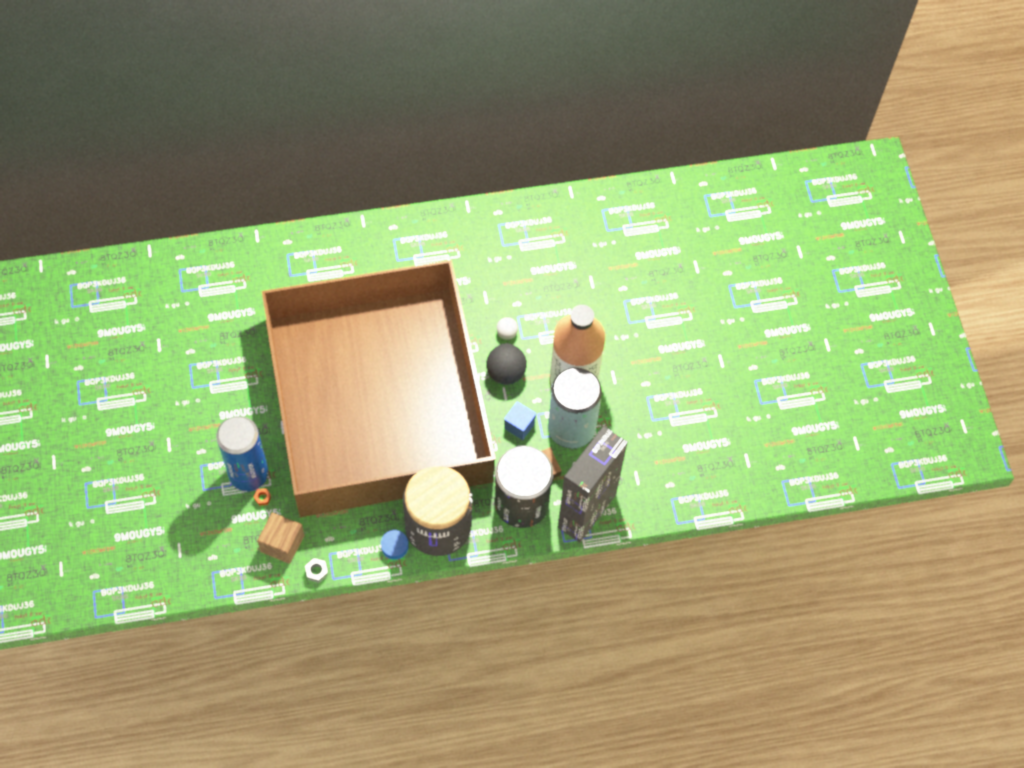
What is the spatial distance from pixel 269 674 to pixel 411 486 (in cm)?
100.3

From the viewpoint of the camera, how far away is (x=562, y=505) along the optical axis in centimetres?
214.7

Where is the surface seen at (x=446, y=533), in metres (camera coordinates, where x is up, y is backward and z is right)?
(-0.190, -2.125, -0.083)

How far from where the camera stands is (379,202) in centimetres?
260.4

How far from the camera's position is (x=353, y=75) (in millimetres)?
2304

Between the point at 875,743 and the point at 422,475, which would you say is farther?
the point at 875,743

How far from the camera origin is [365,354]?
2.326 meters

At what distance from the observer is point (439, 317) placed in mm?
2355

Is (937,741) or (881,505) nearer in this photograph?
(881,505)

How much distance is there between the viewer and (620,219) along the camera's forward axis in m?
2.438

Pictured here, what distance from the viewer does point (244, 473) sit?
2175mm

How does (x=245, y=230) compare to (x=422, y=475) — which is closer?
(x=422, y=475)

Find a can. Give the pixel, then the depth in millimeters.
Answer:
[242, 453], 2120 millimeters

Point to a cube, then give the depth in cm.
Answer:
(519, 421), 225.6 cm

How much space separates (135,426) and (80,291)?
0.756ft

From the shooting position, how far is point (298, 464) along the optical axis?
2.251 meters

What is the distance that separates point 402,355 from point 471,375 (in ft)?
0.385

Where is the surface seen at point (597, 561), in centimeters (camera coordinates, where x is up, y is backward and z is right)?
(-33.0, -310.9, 15.9)

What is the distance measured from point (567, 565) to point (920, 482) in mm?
973
